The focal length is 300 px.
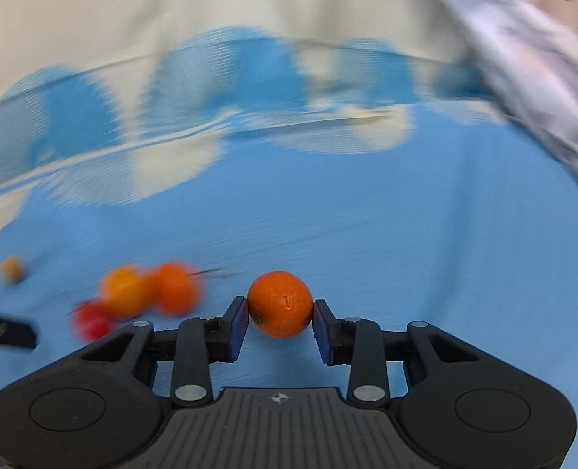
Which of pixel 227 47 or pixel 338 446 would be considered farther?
pixel 227 47

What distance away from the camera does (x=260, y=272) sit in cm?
21.7

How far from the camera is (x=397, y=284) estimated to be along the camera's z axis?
20.5 centimetres

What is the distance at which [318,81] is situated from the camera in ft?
1.406

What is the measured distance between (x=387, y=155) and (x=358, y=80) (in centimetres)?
20.6

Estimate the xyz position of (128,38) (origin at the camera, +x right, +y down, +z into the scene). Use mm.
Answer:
(-225, -278, 317)

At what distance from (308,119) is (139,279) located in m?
0.319

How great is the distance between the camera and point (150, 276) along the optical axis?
18.9 cm

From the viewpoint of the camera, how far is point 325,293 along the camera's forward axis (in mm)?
202

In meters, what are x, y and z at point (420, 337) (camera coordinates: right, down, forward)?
(0.040, 0.031, 0.082)

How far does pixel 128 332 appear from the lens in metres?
0.081

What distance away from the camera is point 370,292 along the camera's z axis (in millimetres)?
201

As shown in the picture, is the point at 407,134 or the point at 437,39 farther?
the point at 437,39

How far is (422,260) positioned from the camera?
22.1 cm

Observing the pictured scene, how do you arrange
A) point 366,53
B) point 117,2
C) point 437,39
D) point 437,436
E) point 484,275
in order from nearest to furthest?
point 437,436
point 484,275
point 117,2
point 366,53
point 437,39

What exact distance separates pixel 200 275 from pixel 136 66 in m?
0.331

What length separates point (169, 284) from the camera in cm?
18.1

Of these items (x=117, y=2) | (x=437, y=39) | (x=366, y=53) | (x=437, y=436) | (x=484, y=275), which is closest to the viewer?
(x=437, y=436)

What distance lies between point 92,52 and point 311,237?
39.6 cm

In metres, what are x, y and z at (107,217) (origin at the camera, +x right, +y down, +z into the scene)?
(-0.181, -0.017, 0.263)

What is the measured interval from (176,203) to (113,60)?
10.26 inches

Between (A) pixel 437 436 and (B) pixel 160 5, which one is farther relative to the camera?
(B) pixel 160 5

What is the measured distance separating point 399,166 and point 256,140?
0.179 metres
